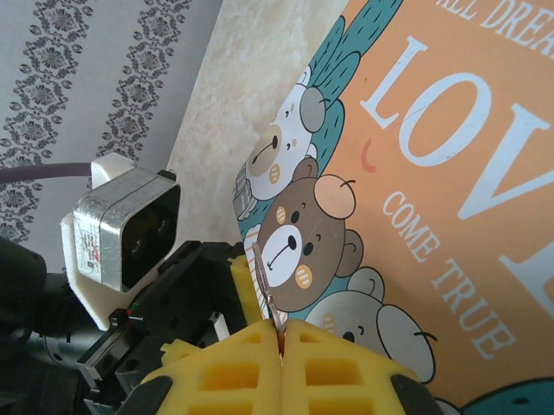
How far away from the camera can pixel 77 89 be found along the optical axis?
1.823ft

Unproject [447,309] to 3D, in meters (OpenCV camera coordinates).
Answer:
(0.037, 0.021, 0.073)

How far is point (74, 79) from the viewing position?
1.803 feet

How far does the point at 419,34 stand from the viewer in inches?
3.76

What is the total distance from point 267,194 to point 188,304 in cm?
8.8

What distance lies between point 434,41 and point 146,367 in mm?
166

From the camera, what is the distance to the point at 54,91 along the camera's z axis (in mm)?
542

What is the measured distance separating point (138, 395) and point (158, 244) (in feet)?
0.343

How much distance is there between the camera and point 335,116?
12.0 cm

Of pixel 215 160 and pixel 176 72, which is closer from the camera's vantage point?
pixel 215 160

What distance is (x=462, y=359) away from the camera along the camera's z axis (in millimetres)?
69

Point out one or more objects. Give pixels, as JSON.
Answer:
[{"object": "key", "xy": [262, 281]}]

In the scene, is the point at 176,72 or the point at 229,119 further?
the point at 176,72

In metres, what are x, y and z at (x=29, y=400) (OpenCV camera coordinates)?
(-0.157, 0.120, 0.214)

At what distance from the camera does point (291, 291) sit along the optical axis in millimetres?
120

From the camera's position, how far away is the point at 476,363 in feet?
0.218

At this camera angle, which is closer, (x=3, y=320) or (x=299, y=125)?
(x=299, y=125)

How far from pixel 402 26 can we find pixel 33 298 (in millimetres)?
214
